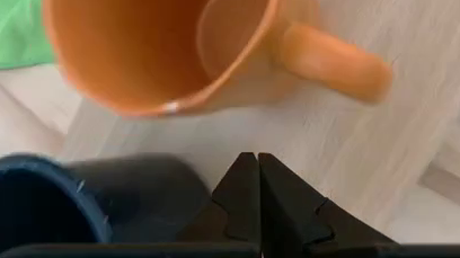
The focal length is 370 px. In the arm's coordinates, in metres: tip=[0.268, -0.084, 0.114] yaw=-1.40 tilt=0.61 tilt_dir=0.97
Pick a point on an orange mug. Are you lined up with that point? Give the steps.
Orange mug: pixel (169, 1)
Going straight down, the gripper lands at: (320, 151)
Error right in the picture: about -0.064 m
Error up in the picture: about 0.072 m
Picture right, in the arm's axes = (cos(yaw), sin(yaw)) = (cos(-1.40), sin(-1.40)) = (0.170, -0.985)
Picture up, in the arm's axes = (-sin(yaw), cos(yaw)) = (0.985, 0.170)
Move = error right * picture right + error up * picture up = -0.064 * (0.170, -0.985) + 0.072 * (0.985, 0.170) = (0.060, 0.075) m
Target = tip + move = (0.268, -0.084) + (0.060, 0.075) = (0.328, -0.009) m
Distance to move = sqrt(0.060^2 + 0.075^2) = 0.096 m
Lined up (within 0.02 m)? 0.096 >= 0.02, so no
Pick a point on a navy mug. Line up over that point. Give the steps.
Navy mug: pixel (38, 221)
Going straight down, the gripper lands at: (320, 151)
Error right in the picture: about -0.123 m
Error up in the picture: about -0.035 m
Picture right, in the arm's axes = (cos(yaw), sin(yaw)) = (cos(-1.40), sin(-1.40)) = (0.170, -0.985)
Picture up, in the arm's axes = (-sin(yaw), cos(yaw)) = (0.985, 0.170)
Move = error right * picture right + error up * picture up = -0.123 * (0.170, -0.985) + (-0.035) * (0.985, 0.170) = (-0.055, 0.115) m
Target = tip + move = (0.268, -0.084) + (-0.055, 0.115) = (0.213, 0.031) m
Distance to move = sqrt((-0.055)^2 + 0.115^2) = 0.127 m
Lined up already (within 0.02 m)? 0.127 >= 0.02, so no
